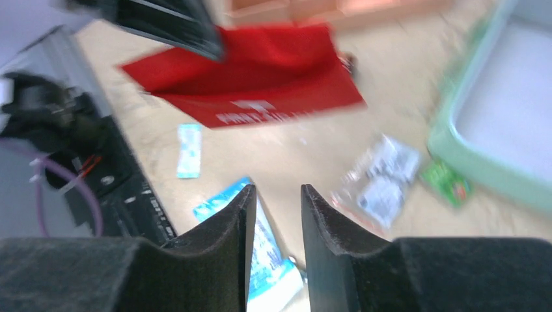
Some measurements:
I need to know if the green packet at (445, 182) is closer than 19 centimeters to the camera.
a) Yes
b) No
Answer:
b)
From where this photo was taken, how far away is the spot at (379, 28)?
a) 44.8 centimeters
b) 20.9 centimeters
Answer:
a)
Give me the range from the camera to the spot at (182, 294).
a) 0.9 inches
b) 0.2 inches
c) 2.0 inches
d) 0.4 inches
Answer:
c)
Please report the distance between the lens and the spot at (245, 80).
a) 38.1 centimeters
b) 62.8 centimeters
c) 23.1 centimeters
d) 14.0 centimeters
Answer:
c)
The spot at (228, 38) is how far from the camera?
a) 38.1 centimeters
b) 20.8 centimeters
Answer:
b)
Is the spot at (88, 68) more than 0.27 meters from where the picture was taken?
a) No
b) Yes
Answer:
b)
